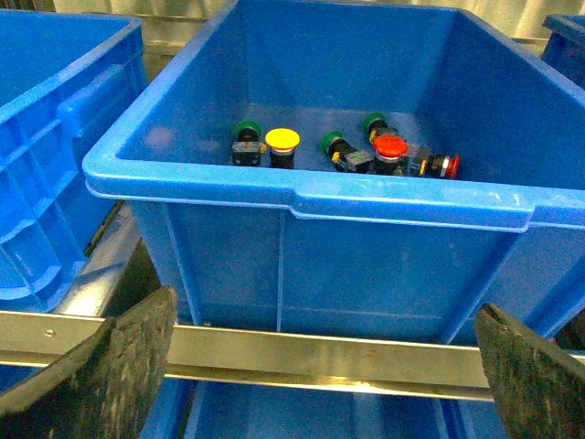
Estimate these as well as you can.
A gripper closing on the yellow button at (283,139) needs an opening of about 4.1 cm.
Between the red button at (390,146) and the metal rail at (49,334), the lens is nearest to the metal rail.
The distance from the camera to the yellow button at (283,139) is 44.0 cm.
